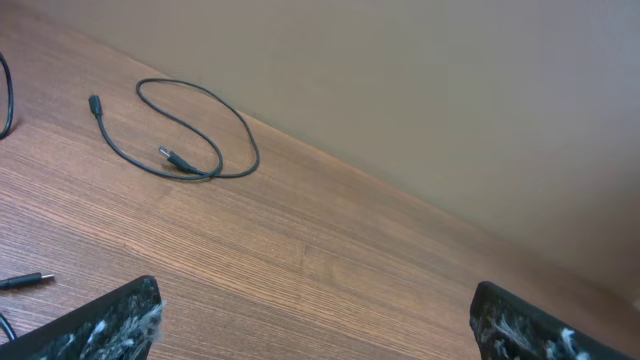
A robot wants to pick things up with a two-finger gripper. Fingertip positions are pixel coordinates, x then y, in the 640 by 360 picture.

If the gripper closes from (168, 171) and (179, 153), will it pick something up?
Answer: Yes

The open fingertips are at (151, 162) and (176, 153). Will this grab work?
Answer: Yes

